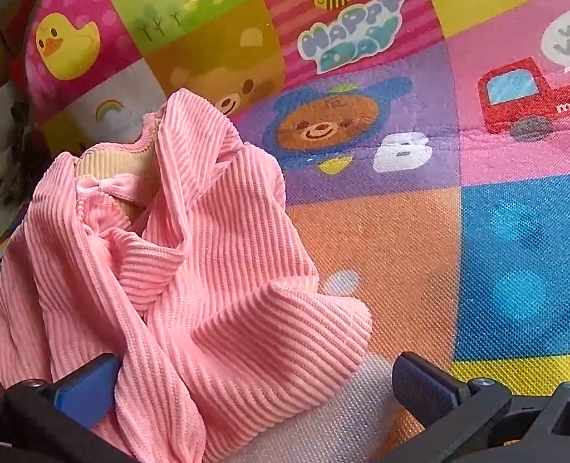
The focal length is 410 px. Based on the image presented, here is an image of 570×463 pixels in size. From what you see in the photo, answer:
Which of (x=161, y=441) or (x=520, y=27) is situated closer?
(x=161, y=441)

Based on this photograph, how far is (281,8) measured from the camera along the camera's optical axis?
479 millimetres

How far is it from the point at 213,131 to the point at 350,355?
0.190 meters

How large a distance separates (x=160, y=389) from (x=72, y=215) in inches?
3.72

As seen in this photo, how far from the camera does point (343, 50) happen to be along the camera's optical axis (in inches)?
16.98

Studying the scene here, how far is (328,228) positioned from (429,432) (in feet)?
0.539

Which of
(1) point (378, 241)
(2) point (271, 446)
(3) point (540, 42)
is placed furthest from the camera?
(3) point (540, 42)

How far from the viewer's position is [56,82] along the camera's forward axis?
1.865 feet

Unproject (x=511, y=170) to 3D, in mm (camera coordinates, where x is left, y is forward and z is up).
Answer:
(-123, 202, 35)

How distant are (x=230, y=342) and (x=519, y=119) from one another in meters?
0.215

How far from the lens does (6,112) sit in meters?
1.052

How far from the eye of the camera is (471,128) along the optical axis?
0.245 metres

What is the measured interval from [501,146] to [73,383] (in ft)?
0.786

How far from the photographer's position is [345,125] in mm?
310

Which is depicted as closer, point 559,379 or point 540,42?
point 559,379

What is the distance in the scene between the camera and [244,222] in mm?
203

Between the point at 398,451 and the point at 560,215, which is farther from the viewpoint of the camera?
the point at 560,215

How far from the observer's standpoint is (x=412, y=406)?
0.114 meters

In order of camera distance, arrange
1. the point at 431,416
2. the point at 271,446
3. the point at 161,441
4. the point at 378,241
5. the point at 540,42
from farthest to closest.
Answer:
1. the point at 540,42
2. the point at 378,241
3. the point at 271,446
4. the point at 161,441
5. the point at 431,416

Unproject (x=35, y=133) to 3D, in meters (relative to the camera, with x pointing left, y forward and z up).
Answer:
(0.526, 0.764, 0.220)

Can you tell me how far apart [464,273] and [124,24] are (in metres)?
0.550

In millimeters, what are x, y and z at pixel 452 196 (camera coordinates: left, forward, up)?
(-88, 208, 19)

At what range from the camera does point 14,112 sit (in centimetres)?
97.4
